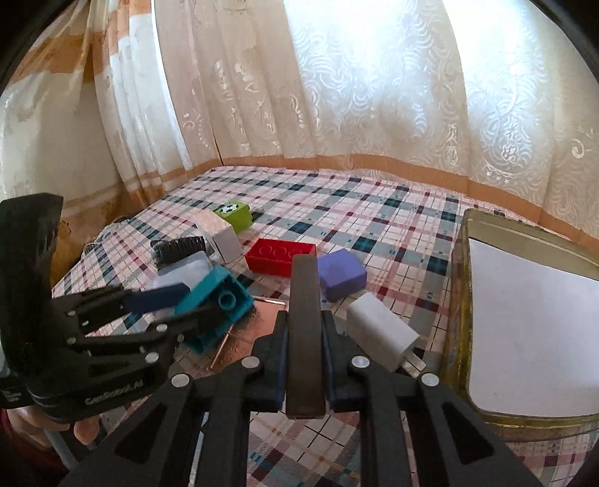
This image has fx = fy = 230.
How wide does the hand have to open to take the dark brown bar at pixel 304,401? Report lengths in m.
0.015 metres
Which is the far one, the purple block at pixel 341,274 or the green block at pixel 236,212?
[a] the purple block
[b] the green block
b
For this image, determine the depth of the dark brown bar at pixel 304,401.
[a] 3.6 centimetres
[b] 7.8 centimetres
b
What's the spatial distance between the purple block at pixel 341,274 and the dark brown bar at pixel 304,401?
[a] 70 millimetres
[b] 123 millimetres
b
